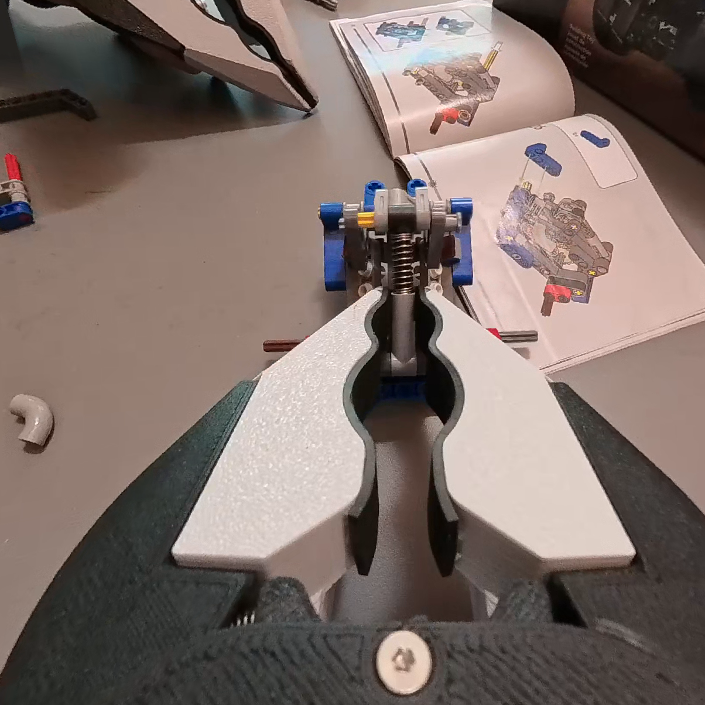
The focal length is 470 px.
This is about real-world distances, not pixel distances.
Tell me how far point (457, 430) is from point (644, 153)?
0.744 ft

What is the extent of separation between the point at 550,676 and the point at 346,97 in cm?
28.1

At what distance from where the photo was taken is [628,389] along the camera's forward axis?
170 millimetres

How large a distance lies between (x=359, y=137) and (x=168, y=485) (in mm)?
220

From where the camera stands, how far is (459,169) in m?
0.214

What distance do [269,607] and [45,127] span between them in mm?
301

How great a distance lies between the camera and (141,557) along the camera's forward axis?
0.068 m

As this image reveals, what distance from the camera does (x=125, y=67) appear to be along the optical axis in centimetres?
29.1

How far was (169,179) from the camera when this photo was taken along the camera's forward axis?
0.799 ft

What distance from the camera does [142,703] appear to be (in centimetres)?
5.1

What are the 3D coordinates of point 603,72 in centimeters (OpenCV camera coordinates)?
(13.8, -15.3, 23.8)

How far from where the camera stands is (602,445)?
7.7cm

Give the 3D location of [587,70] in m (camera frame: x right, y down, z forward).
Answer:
(0.134, -0.159, 0.246)

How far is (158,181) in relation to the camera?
0.798 feet

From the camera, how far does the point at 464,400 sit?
88 mm

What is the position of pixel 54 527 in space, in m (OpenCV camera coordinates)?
(-0.096, 0.057, 0.169)
